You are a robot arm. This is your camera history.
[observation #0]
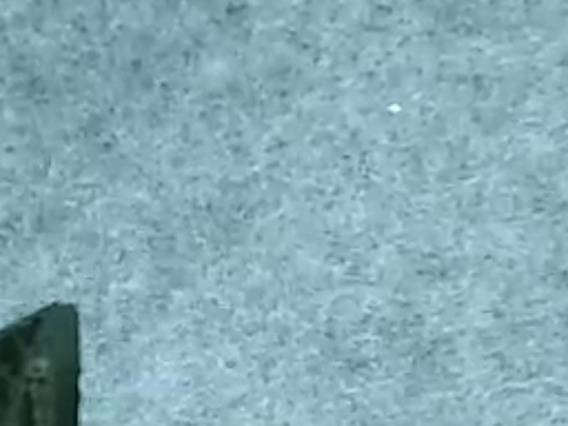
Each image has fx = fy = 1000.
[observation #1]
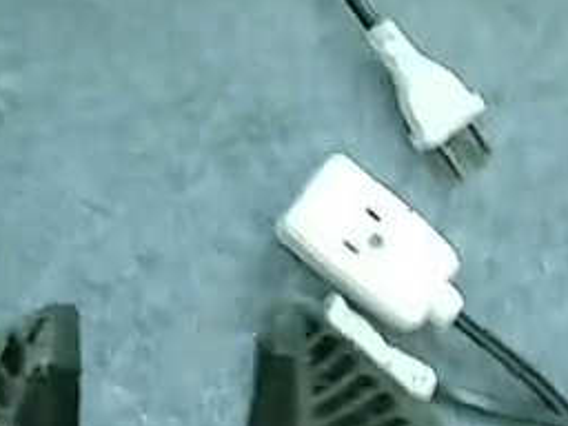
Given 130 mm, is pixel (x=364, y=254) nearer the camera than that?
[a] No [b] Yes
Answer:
[a] No
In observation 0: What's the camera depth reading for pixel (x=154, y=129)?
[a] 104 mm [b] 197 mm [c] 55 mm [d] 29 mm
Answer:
[b] 197 mm
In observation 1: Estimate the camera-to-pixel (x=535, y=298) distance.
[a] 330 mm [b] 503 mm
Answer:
[a] 330 mm
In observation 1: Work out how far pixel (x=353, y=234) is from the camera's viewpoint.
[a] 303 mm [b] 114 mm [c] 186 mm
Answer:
[a] 303 mm
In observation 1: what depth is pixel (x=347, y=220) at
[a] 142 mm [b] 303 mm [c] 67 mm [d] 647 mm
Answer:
[b] 303 mm
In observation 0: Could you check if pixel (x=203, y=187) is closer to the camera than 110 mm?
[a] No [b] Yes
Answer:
[a] No
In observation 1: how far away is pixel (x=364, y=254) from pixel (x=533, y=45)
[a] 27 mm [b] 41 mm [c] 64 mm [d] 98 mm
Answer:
[d] 98 mm
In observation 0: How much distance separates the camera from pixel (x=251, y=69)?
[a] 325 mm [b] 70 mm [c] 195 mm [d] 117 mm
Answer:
[c] 195 mm
